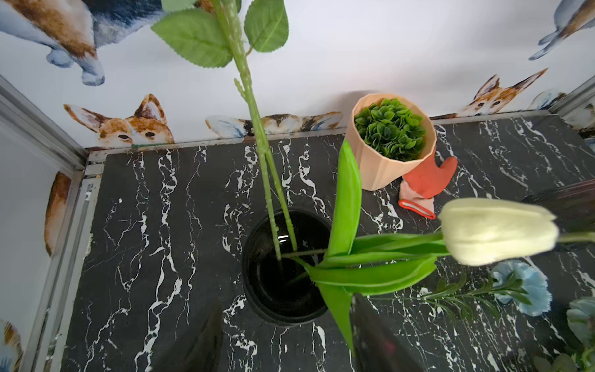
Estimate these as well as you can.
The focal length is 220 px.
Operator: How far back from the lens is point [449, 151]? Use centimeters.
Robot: Around 51 centimeters
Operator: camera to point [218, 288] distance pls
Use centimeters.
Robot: Around 33 centimeters
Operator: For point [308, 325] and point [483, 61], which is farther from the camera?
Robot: Point [483, 61]
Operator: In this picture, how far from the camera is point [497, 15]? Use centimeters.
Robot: Around 37 centimeters
